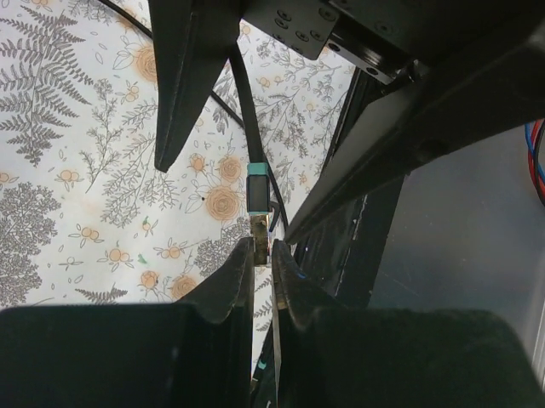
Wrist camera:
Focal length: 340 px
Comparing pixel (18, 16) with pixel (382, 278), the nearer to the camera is pixel (18, 16).
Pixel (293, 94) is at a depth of 0.430 m.
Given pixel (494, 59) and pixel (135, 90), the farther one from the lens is pixel (135, 90).
